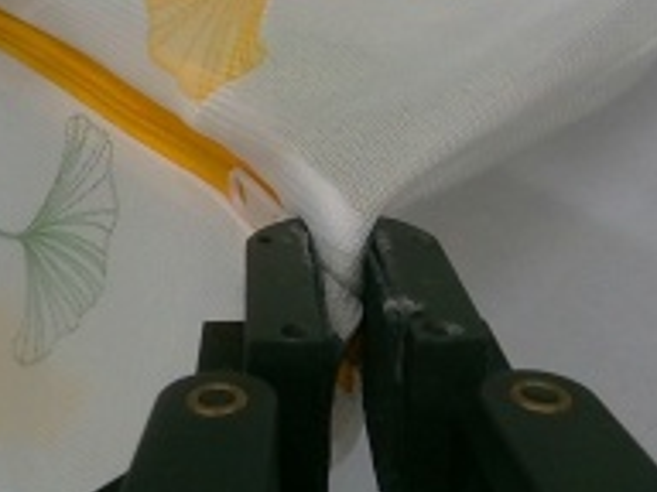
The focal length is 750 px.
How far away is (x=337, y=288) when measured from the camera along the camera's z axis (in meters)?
0.098

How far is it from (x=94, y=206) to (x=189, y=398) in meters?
0.124

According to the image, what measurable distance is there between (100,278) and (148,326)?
0.062 feet

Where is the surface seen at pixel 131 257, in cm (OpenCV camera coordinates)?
(-4.7, 0.3, 17.6)

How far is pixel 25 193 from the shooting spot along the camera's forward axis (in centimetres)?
18.9

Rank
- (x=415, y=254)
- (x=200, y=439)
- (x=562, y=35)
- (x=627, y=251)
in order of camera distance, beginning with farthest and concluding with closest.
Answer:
(x=627, y=251) > (x=562, y=35) > (x=415, y=254) > (x=200, y=439)

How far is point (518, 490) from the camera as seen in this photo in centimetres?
6.2

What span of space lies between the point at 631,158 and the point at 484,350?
10.5 cm

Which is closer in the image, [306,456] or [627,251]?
[306,456]

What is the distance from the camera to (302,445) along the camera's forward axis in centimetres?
7.6

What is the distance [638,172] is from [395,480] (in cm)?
11.0

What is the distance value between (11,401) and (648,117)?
0.525 ft

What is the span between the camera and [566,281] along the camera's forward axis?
15.7 cm

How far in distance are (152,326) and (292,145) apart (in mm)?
81

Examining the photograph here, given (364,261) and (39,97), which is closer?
(364,261)

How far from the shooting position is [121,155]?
0.181 meters

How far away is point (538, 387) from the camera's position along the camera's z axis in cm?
7.2

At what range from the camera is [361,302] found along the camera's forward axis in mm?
97

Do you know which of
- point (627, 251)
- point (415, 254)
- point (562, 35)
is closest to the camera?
point (415, 254)

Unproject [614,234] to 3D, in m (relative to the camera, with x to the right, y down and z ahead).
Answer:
(0.059, -0.002, 0.158)

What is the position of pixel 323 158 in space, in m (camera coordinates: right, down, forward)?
(-0.001, -0.012, 0.101)

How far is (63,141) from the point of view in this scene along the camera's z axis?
0.188 meters

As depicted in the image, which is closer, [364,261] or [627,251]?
[364,261]
